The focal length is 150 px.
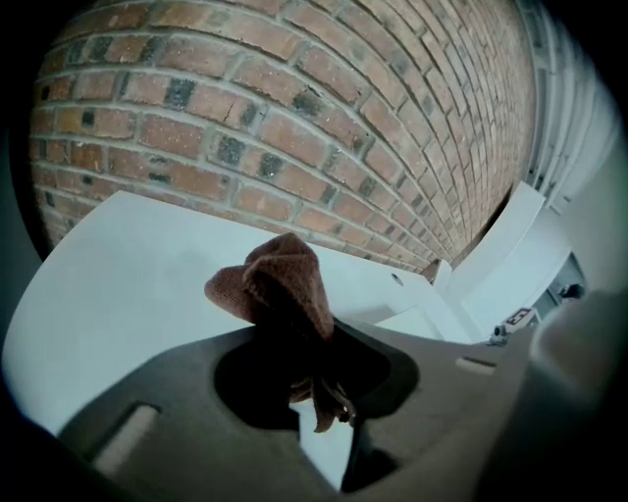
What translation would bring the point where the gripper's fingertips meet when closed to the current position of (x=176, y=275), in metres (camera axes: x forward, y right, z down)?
(0.020, -0.162, -0.022)

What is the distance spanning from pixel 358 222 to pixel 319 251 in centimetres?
12.4

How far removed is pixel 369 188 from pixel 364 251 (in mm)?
209

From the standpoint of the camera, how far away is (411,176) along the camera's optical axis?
308 millimetres

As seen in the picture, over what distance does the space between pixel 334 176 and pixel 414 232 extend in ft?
1.321

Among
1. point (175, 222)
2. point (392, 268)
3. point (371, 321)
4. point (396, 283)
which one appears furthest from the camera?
point (392, 268)

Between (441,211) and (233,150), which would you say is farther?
(441,211)

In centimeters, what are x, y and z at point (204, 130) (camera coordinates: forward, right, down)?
(14.8, -15.2, -16.4)

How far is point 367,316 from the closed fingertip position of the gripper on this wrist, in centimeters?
18.7

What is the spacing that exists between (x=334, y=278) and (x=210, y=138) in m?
0.316

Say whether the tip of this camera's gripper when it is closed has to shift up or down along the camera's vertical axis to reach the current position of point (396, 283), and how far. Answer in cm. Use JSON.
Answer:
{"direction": "down", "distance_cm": 6.8}

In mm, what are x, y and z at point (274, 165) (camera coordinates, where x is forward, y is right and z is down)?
(216, -62, -132)

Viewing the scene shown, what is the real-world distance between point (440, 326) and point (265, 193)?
2.124ft

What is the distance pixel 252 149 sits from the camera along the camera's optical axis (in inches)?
7.48

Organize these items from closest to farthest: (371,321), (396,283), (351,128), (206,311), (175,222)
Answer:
(206,311) → (175,222) → (351,128) → (371,321) → (396,283)

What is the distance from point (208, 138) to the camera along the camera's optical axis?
0.157 m

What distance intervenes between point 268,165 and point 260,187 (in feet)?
0.132

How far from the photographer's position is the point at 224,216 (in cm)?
24.3

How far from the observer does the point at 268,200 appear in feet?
0.830

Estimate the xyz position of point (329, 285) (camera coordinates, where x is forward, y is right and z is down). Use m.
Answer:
(0.263, 0.029, 0.071)

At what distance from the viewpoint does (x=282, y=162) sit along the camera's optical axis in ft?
0.713

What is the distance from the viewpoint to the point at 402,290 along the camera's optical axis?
42.4 centimetres

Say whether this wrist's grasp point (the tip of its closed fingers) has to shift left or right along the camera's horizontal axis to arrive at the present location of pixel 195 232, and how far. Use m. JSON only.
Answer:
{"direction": "left", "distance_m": 0.182}

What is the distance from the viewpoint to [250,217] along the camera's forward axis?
0.262 meters

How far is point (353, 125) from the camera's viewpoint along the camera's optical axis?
203 millimetres

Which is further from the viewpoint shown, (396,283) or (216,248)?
(396,283)

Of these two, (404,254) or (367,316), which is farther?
(404,254)
